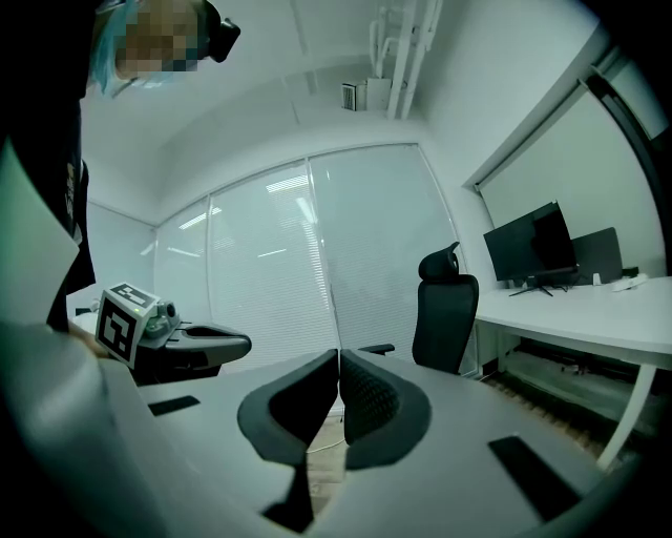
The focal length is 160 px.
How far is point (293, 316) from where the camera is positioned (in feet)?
4.218

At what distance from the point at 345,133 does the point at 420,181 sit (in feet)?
3.295

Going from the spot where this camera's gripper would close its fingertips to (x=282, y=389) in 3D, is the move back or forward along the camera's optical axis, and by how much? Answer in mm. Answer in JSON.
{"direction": "back", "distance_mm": 48}

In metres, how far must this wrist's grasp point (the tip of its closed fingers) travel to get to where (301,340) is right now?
1.309

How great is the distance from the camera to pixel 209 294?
1371mm

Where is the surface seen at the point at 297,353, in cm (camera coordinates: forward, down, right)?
(124.1, 72.3, -34.4)

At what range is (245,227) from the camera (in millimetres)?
1427

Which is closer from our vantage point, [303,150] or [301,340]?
[301,340]

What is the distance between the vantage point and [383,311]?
124.8 cm

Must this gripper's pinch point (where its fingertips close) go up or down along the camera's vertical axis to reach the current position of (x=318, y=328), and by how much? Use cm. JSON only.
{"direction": "down", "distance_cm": 43.8}

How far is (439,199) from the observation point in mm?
1343

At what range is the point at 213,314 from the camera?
1338 millimetres

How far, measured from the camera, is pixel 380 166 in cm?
142.4

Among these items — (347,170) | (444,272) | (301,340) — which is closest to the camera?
(444,272)

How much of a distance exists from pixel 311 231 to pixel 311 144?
3.558ft

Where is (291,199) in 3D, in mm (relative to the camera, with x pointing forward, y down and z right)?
(1431, -680, -451)

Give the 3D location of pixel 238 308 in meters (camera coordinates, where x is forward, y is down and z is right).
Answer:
(1.328, 0.370, -0.931)

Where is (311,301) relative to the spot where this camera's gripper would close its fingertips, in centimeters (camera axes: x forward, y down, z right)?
(118.7, 21.3, -21.4)

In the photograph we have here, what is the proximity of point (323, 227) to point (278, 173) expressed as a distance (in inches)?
32.67

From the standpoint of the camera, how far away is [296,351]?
1243 mm

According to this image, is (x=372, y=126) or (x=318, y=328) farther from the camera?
(x=372, y=126)

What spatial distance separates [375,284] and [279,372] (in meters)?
1.259

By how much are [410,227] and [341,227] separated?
0.614 m

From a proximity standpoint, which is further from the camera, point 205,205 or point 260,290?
point 205,205

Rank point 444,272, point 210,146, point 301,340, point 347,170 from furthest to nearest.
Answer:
point 210,146 → point 347,170 → point 301,340 → point 444,272

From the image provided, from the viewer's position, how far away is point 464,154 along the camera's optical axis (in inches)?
43.97

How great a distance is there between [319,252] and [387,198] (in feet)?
2.678
